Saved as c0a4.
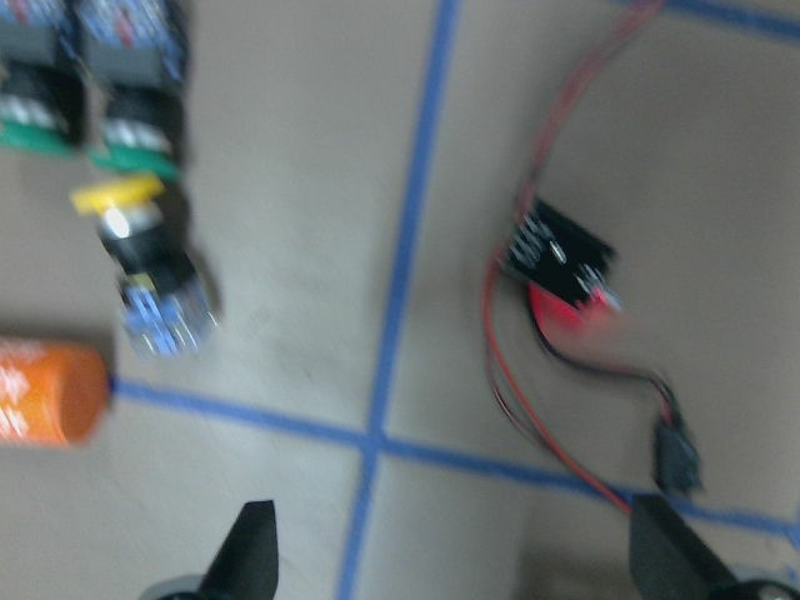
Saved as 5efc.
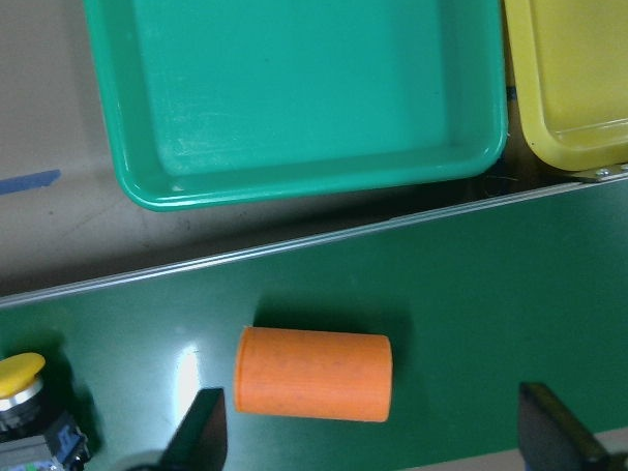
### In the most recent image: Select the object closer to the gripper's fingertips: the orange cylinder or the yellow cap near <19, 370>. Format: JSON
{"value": "orange cylinder"}

